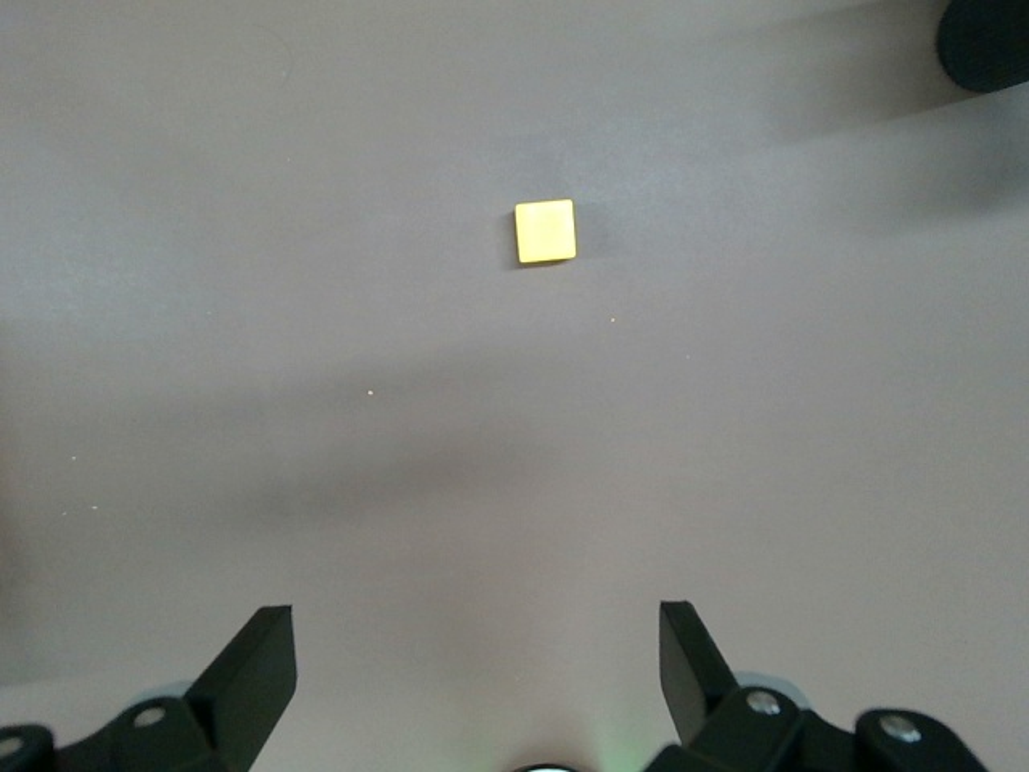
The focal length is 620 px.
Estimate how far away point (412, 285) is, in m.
0.59
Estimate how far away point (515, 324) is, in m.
0.60
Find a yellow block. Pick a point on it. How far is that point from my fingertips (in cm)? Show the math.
Where the fingertips would meet: pixel (477, 615), depth: about 16.4 cm
Yellow block: pixel (545, 232), depth: about 53.1 cm
Ahead = object depth - fingertip depth = 53.1 - 16.4 = 36.7 cm
Right of the fingertips: about 3.4 cm
Down from the fingertips: about -19.3 cm
Distance = sqrt(ahead^2 + right^2 + down^2) = sqrt(36.7^2 + 3.4^2 + (-19.3)^2) = 41.6 cm
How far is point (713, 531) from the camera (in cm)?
63.5
